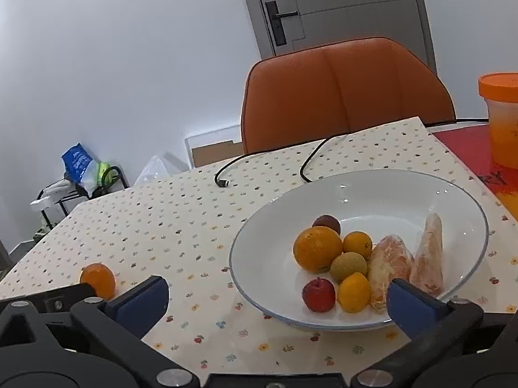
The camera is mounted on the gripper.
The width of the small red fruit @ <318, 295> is 0.9 inches.
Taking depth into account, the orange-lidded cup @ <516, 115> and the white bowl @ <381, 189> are 7.5 inches apart.
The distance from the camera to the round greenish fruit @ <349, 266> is 9.4 inches.
